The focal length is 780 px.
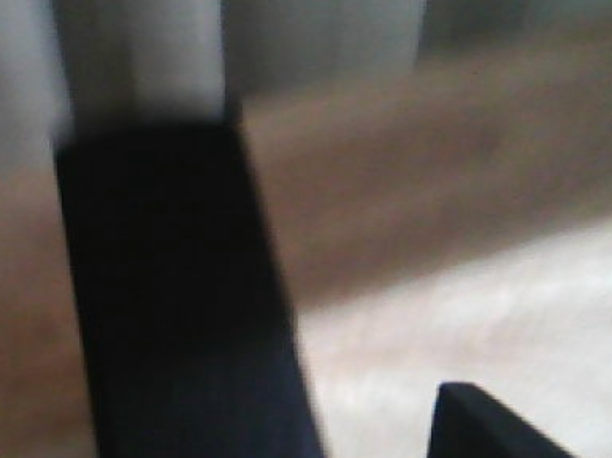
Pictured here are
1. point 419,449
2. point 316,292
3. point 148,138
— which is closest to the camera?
point 148,138

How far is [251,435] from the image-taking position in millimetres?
129

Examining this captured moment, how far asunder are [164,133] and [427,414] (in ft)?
0.342

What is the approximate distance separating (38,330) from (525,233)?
0.151 metres

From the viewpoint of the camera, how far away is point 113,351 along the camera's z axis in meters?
0.129

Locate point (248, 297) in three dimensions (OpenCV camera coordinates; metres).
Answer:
(-0.011, 0.012, 0.141)

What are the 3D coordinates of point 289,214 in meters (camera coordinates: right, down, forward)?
(-0.006, -0.005, 0.254)

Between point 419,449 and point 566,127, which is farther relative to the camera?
point 566,127

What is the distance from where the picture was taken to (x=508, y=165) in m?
0.276

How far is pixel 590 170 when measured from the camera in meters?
0.277

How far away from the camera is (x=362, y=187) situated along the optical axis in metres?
0.267

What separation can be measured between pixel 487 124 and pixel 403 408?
4.97 inches

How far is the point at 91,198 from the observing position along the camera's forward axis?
142 millimetres

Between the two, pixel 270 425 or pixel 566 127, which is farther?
pixel 566 127

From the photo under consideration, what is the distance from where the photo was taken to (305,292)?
9.12 inches

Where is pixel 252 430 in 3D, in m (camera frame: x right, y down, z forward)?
(-0.009, 0.033, 0.129)

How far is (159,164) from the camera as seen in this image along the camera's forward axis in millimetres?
149

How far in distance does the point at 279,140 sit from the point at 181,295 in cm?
15.5

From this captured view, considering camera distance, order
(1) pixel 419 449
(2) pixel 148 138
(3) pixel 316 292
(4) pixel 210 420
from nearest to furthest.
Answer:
(4) pixel 210 420, (2) pixel 148 138, (1) pixel 419 449, (3) pixel 316 292

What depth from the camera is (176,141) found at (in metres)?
0.153

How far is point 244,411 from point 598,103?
0.734ft

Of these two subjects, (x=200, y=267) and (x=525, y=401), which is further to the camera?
(x=525, y=401)
